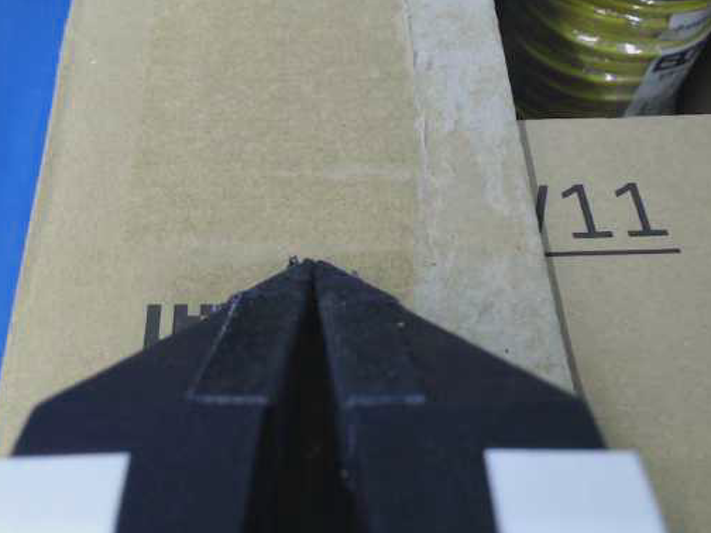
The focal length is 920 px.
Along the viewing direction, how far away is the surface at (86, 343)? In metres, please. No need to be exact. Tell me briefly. Maybe 0.17 metres.
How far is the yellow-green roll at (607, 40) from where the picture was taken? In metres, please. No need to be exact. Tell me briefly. 0.31 metres, roughly.
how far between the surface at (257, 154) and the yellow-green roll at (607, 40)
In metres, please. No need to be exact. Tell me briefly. Somewhere around 0.17 metres.
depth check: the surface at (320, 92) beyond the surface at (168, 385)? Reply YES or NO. YES
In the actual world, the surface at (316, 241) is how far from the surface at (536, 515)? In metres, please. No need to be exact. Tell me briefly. Roughly 0.10 metres in a straight line.
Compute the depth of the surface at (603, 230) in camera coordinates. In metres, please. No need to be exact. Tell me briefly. Approximately 0.18 metres.
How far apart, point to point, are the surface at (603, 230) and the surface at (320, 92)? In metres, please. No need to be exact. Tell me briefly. Looks like 0.06 metres.
